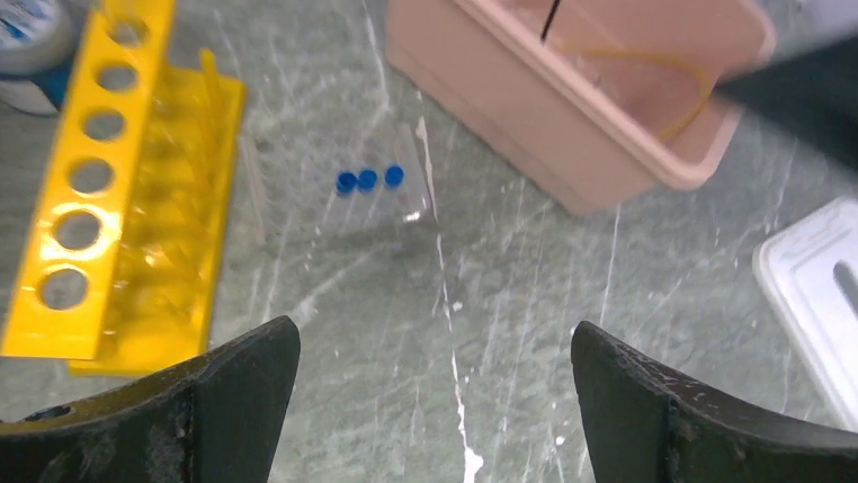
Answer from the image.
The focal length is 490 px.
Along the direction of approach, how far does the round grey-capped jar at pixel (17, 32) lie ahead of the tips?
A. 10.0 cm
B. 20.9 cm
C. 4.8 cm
B
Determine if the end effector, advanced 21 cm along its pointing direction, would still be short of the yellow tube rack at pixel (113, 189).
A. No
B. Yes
A
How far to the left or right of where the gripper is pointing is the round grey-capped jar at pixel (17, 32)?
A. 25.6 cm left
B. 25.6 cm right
A
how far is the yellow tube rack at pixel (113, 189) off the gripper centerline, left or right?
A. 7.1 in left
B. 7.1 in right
A
